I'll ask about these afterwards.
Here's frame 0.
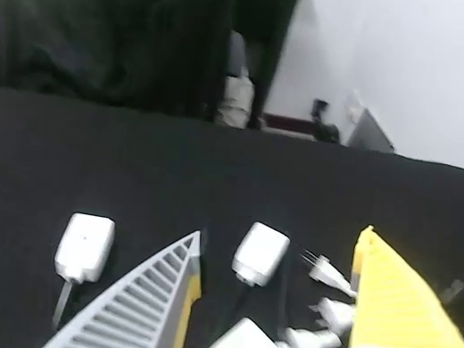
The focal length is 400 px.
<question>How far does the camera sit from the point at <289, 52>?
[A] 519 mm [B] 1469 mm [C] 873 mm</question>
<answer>[B] 1469 mm</answer>
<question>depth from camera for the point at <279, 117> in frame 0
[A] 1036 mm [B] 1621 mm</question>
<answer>[B] 1621 mm</answer>
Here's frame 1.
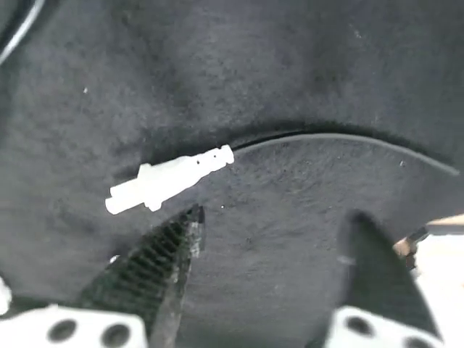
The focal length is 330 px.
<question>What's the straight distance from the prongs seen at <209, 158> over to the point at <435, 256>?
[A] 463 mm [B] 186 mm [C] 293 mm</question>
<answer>[B] 186 mm</answer>
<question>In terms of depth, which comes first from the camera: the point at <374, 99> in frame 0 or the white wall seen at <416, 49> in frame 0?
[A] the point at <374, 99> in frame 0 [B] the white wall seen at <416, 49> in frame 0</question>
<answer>[B] the white wall seen at <416, 49> in frame 0</answer>
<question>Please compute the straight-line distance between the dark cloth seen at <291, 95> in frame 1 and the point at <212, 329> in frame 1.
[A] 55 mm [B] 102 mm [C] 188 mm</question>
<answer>[C] 188 mm</answer>
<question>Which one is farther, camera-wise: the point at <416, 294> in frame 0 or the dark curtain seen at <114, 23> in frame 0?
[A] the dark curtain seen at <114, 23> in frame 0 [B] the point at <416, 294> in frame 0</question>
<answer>[A] the dark curtain seen at <114, 23> in frame 0</answer>
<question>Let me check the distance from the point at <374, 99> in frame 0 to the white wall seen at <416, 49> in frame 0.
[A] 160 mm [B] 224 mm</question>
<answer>[B] 224 mm</answer>
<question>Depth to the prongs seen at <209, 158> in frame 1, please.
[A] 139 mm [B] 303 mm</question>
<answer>[A] 139 mm</answer>
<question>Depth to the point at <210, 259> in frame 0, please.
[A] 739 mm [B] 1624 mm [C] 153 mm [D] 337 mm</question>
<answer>[D] 337 mm</answer>
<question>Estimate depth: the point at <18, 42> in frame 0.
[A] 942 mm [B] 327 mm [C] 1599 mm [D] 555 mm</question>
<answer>[D] 555 mm</answer>
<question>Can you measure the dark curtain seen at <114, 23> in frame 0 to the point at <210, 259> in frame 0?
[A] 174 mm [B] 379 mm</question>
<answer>[B] 379 mm</answer>
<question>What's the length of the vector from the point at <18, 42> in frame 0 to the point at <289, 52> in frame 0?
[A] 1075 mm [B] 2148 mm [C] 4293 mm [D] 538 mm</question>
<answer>[A] 1075 mm</answer>
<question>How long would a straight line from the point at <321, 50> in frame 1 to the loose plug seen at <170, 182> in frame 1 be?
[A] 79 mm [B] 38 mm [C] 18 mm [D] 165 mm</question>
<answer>[A] 79 mm</answer>
